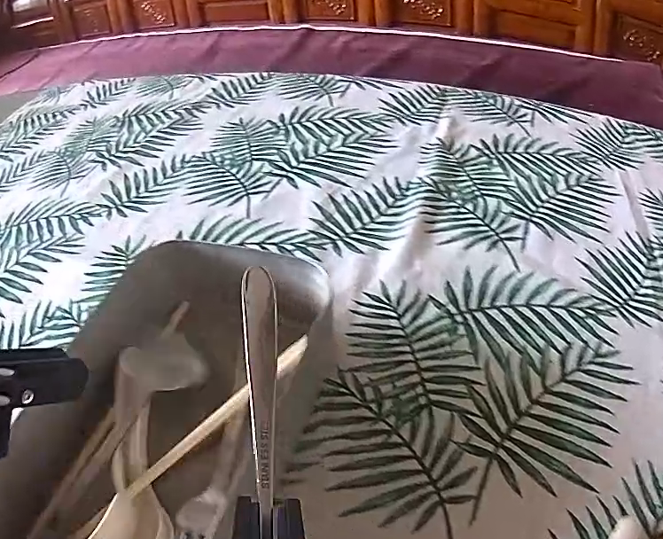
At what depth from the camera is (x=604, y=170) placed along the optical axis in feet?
1.530

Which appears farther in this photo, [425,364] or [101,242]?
[101,242]

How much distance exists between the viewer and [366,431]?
0.906 ft

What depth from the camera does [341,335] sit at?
32.7cm

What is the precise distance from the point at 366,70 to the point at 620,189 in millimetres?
600

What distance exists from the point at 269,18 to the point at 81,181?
92.1 cm

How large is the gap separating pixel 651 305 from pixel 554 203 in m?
0.122

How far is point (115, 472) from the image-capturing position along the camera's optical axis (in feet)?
0.822

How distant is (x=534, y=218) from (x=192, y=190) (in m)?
0.282

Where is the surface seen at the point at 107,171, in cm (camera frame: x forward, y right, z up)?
(50.8, -21.7, 10.5)

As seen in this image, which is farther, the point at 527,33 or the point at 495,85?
the point at 527,33

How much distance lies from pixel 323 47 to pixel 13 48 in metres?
1.147

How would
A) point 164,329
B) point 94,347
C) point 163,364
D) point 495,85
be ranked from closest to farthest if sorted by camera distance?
1. point 94,347
2. point 163,364
3. point 164,329
4. point 495,85

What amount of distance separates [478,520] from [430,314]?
136mm

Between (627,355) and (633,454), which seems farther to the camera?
(627,355)

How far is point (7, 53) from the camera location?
1.480 meters

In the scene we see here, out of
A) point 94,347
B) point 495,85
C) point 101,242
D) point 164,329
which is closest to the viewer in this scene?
point 94,347

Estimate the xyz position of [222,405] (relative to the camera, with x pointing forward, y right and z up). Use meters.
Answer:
(0.276, -0.057, -0.071)

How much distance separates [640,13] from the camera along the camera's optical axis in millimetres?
949

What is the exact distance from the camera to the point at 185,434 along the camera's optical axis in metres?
0.270

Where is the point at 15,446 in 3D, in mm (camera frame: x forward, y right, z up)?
(223, -153, -81)

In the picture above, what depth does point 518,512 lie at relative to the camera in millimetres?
237

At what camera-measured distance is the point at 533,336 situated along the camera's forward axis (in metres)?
0.320
